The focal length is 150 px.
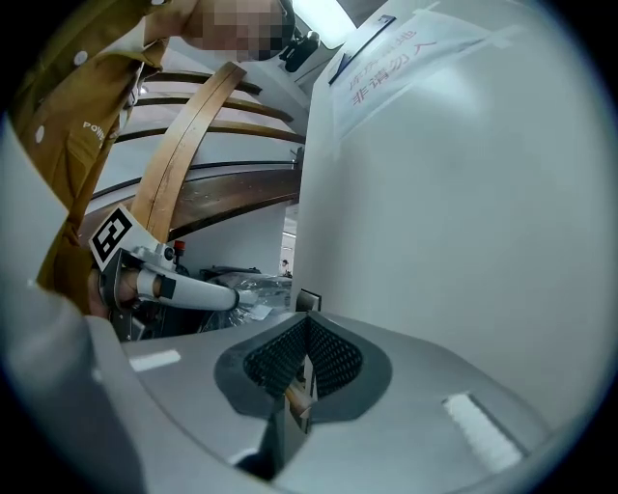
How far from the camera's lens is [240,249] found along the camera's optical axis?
205.0 centimetres

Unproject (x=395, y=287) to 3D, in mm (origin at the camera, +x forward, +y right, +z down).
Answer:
(123, 80, 41)

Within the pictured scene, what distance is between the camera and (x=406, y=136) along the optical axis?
0.414 ft

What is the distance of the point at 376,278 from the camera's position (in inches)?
5.66

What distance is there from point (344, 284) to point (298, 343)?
0.353ft

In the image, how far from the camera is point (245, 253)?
83.09 inches

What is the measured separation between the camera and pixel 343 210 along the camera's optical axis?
21.2 centimetres

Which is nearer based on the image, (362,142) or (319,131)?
(362,142)

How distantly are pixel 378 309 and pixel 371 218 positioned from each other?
0.101 meters

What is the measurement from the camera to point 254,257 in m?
2.223

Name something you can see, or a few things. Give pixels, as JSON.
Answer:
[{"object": "small brass-coloured key", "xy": [297, 397]}]

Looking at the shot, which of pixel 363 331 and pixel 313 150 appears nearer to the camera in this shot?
pixel 363 331

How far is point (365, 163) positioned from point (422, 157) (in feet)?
0.276

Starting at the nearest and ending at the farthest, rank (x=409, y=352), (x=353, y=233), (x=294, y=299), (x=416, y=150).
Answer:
1. (x=409, y=352)
2. (x=416, y=150)
3. (x=353, y=233)
4. (x=294, y=299)

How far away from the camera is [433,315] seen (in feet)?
0.285

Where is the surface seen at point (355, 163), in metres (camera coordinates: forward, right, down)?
(0.200, 0.070, -0.122)

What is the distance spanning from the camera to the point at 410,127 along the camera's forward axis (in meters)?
0.119

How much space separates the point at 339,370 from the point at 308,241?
24.0cm
